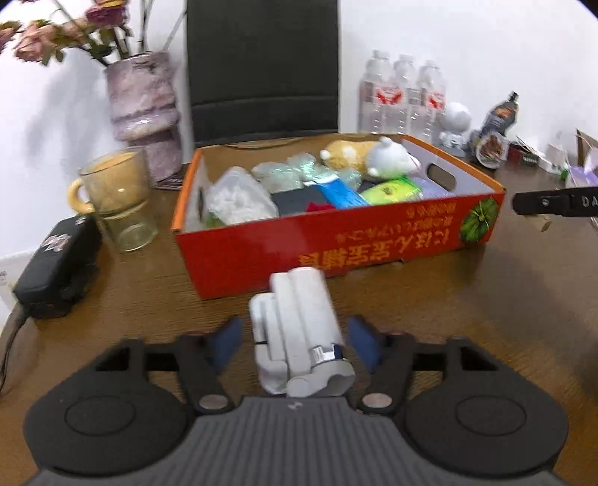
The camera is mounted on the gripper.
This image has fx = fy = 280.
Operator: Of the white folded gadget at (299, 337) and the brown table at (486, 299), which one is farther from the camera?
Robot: Farther: the brown table
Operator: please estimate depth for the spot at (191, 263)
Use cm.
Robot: Looks like 19.7 centimeters.
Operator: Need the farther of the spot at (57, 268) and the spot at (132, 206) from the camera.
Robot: The spot at (132, 206) lies farther out.
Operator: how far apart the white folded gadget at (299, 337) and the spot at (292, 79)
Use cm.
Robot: That's roughly 41.4 centimeters.
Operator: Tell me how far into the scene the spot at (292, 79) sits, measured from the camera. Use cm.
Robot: Maybe 39.7 centimeters.
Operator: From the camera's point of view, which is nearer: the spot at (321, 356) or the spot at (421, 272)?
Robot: The spot at (321, 356).
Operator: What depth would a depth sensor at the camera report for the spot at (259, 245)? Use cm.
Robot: It's roughly 20.2 centimeters from the lens.
